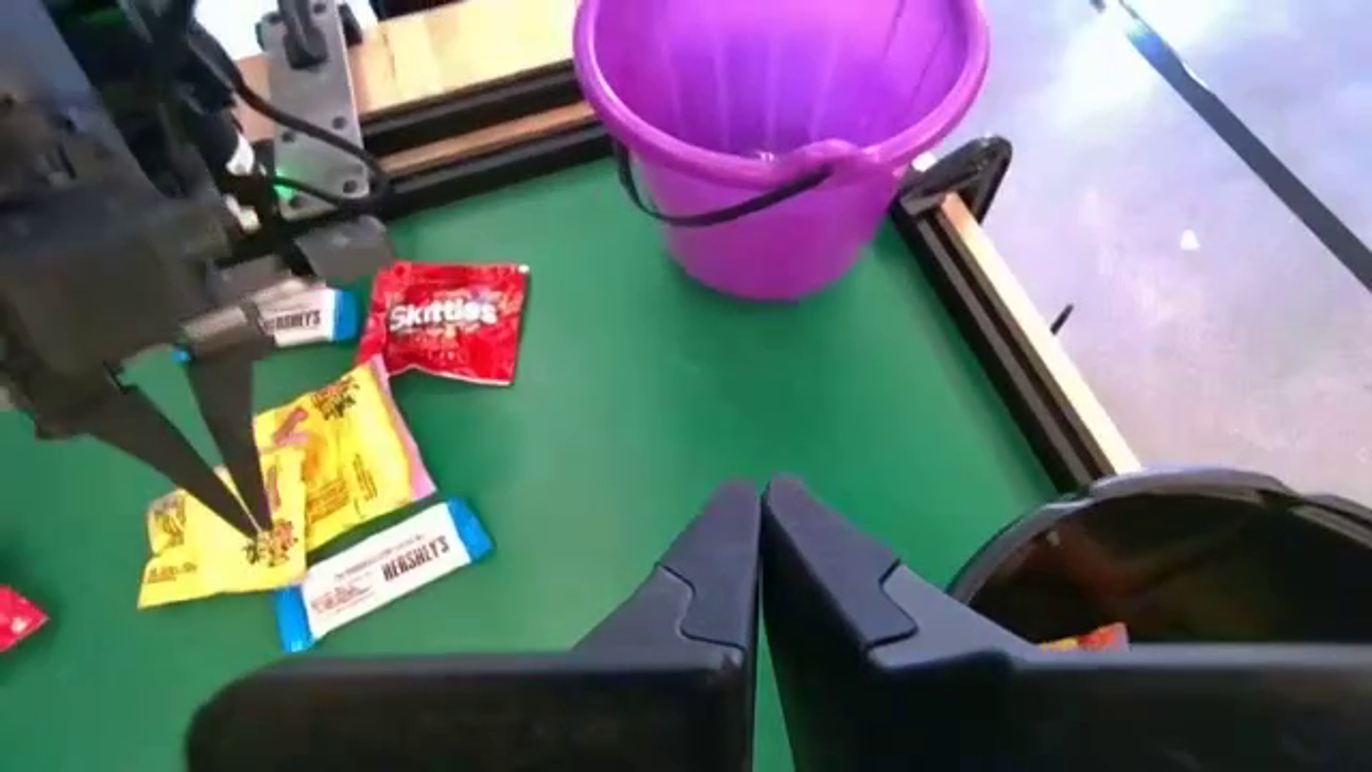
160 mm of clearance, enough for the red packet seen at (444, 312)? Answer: Yep
